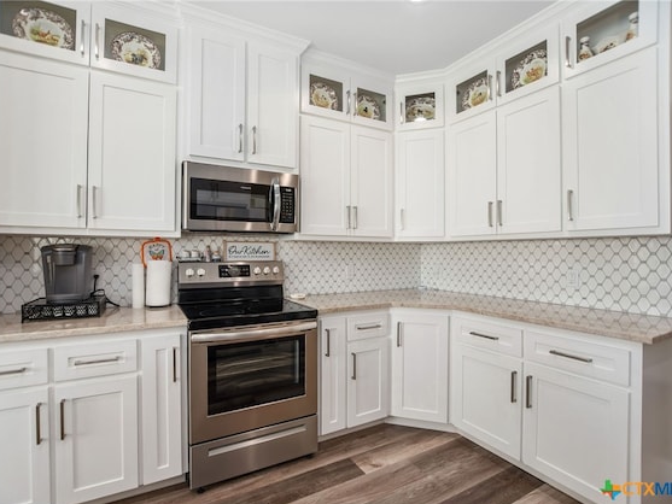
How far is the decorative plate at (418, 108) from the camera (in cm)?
292.6
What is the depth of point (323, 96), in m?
2.65
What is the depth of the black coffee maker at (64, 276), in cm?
192.2
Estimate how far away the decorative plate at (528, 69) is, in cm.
225.6
